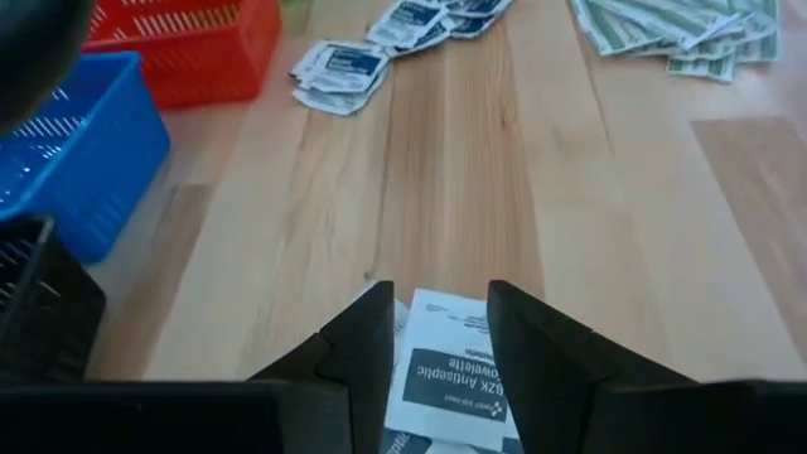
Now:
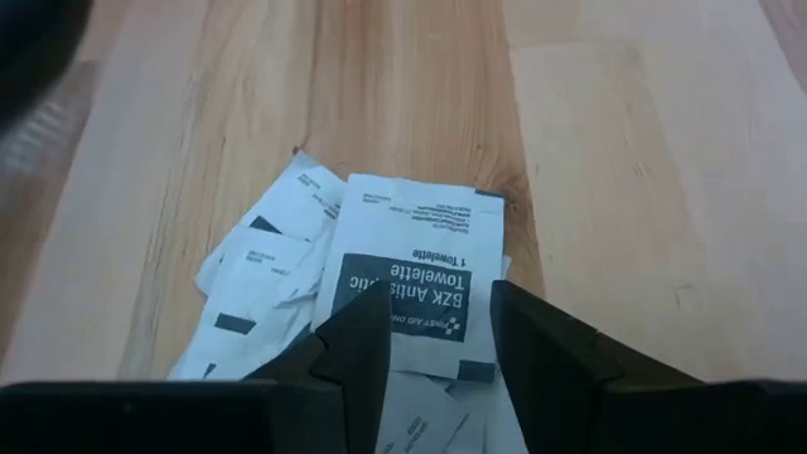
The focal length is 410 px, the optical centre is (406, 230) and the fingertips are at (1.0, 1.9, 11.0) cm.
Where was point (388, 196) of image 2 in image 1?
[446, 307]
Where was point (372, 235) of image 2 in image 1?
[434, 336]
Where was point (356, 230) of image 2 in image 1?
[422, 332]
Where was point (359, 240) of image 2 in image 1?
[425, 339]
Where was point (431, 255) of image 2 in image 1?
[479, 353]
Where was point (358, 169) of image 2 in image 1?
[421, 287]
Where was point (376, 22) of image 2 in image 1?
[431, 170]
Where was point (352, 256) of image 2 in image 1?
[419, 351]
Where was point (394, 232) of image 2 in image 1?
[450, 335]
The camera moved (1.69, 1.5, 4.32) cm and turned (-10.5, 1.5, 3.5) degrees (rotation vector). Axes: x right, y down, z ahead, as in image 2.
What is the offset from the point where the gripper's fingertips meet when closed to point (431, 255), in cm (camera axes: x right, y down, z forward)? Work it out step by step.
In image 1: (479, 353)
Lens distortion: small
Without the rotation = (479, 353) rotated by (10.5, -1.5, -3.5) degrees = (470, 270)
Shift in x = 470 − 431 = 39 px
Pixels from centre = 470 − 406 = 64 px
Depth = (focal length × move right − pixels from centre × move ahead) ÷ shift = (410 × 1.69 − 64 × 4.32) ÷ 39 = (692.9 − 276.48) ÷ 39 = 416.42 ÷ 39 = 10.7 cm
Right of the camera = (x − centre x) × depth ÷ focal length = (431 − 406) × 10.7 ÷ 410 = 0.7 cm
Down from the camera = (y − centre y) × depth ÷ focal length = (255 − 230) × 10.7 ÷ 410 = 0.7 cm
Offset = (right, down, depth) − fingertips = (0.7, 0.7, 10.7) − (1.0, 1.9, 11.0) = (-0.3, -1.2, -0.3) cm
Is that point where the fingertips would close? maybe
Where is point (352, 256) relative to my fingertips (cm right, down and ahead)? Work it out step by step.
In image 1: (419, 351)
Lens distortion: small
Without the rotation = (419, 351) rotated by (10.5, -1.5, -3.5) degrees = (413, 272)
Shift in x = 413 − 352 = 61 px
Pixels from centre = 413 − 406 = 7 px
Depth = (focal length × move right − pixels from centre × move ahead) ÷ shift = (410 × 1.69 − 7 × 4.32) ÷ 61 = (692.9 − 30.24) ÷ 61 = 662.66 ÷ 61 = 10.9 cm
Right of the camera = (x − centre x) × depth ÷ focal length = (352 − 406) × 10.9 ÷ 410 = -1.4 cm
Down from the camera = (y − centre y) × depth ÷ focal length = (256 − 230) × 10.9 ÷ 410 = 0.7 cm
Offset = (right, down, depth) − fingertips = (-1.4, 0.7, 10.9) − (1.0, 1.9, 11.0) = (-2.4, -1.2, -0.1) cm
Is that point where the fingertips would close? maybe
